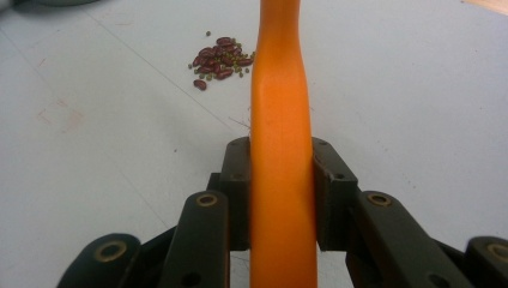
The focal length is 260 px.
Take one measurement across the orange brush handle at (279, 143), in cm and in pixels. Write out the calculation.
True size ≈ 2.0 cm
Edge pixels: (252, 143), (310, 143)
Size in pixels = 310 - 252 = 58 px
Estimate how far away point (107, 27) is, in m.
0.321
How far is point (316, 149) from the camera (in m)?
0.094
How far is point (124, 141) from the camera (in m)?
0.236
